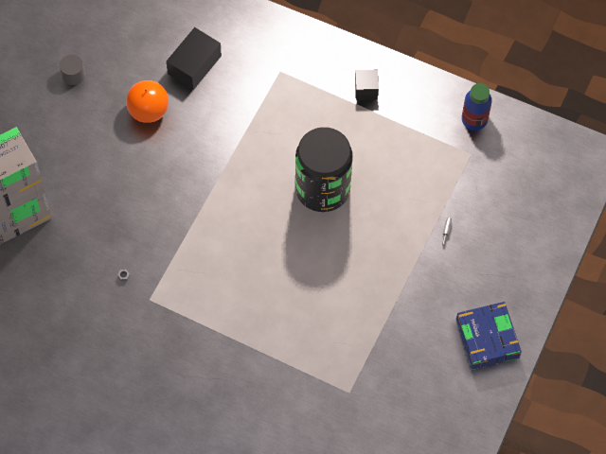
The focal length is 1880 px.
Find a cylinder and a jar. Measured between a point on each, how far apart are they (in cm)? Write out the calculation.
Cylinder: pixel (72, 69), depth ≈ 299.6 cm
Jar: pixel (323, 169), depth ≈ 281.4 cm
Gap in the image plane ≈ 43.2 cm
Depth gap = 299.6 − 281.4 = 18.2 cm
Distance = √(gap in the image plane² + depth gap²) = √(43.2² + 18.2²) = 46.9 cm
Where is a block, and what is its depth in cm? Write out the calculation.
Position in the image: (193, 58)
Edge pixels: (177, 79), (210, 38)
Apparent size = √((210 − 177)² + (79 − 38)²) = 53 px
True size ≈ 8.5 cm
Depth = focal length × true size / apparent size = 1880 × 8.5 / 53 = 301.5 cm
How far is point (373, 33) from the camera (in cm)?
405.1
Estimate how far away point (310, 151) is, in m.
2.83
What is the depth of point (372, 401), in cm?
280.4
